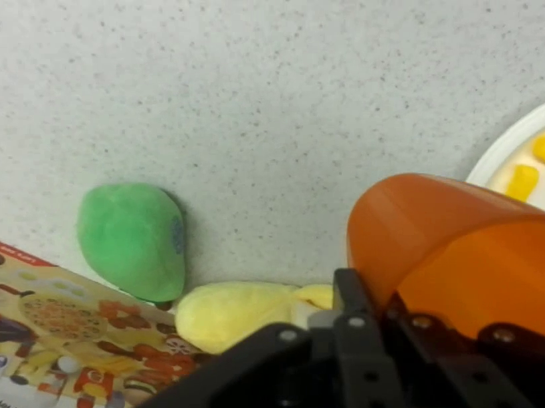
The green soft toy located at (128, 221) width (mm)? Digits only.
61

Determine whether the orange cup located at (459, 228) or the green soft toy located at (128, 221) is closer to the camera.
orange cup

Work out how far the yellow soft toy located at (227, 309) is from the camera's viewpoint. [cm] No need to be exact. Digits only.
32

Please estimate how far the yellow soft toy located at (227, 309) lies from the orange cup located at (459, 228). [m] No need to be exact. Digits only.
0.20

